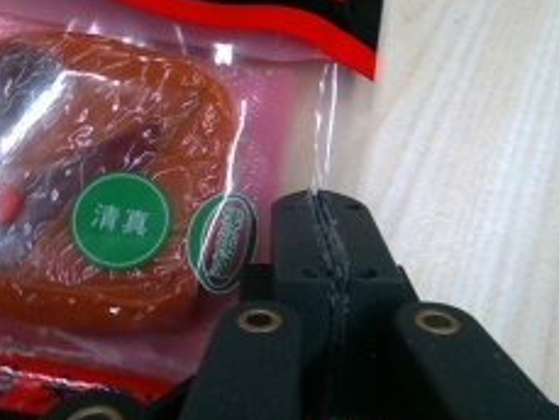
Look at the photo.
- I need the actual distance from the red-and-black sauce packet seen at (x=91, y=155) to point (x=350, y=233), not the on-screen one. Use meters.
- about 0.046 m
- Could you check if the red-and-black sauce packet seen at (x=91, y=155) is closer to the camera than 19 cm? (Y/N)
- Y
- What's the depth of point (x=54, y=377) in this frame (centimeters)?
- about 8.4 cm
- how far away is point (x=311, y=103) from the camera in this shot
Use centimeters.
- about 12.8 cm
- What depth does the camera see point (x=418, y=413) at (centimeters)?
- about 6.4 cm
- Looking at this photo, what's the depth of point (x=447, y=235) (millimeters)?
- about 128 mm
